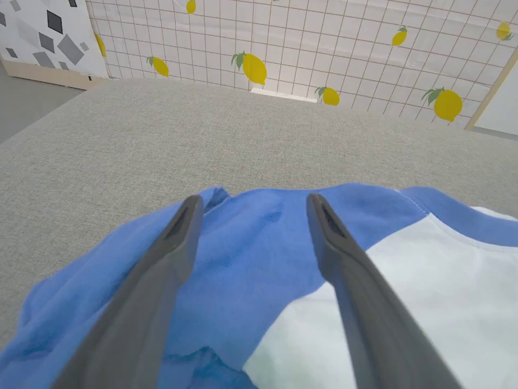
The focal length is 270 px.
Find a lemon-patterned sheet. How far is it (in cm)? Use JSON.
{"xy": [399, 57], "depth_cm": 71.1}
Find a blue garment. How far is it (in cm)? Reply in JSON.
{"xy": [254, 267], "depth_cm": 15.9}
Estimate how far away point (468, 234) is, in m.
0.18
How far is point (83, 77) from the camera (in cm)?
103.4
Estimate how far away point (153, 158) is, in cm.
25.1
